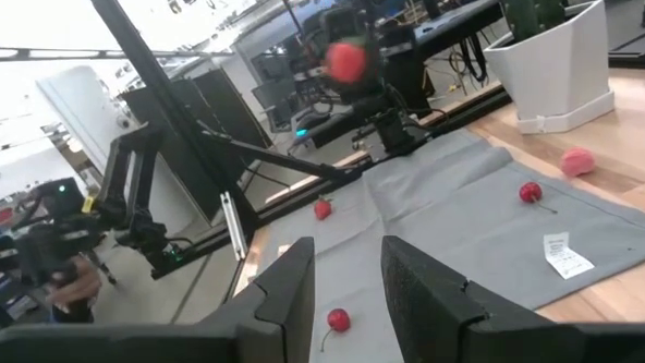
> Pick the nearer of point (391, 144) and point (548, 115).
Point (548, 115).
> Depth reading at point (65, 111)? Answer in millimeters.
Approx. 3391 mm.
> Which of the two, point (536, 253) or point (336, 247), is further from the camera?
Point (336, 247).
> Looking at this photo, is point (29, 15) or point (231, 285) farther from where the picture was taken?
Point (29, 15).
